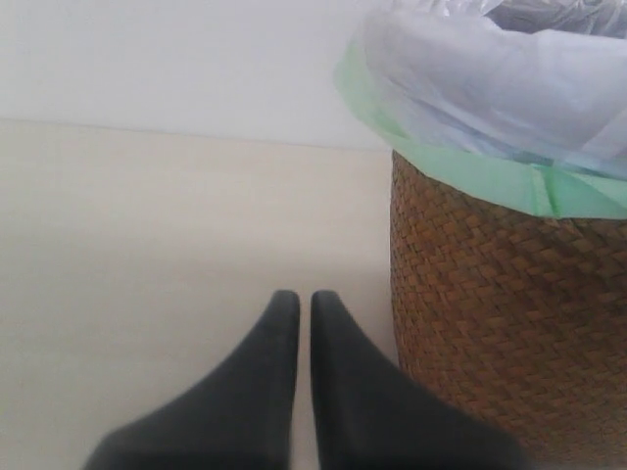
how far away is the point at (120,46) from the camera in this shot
Approx. 60.0 cm

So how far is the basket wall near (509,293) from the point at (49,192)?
Approx. 48.4 cm

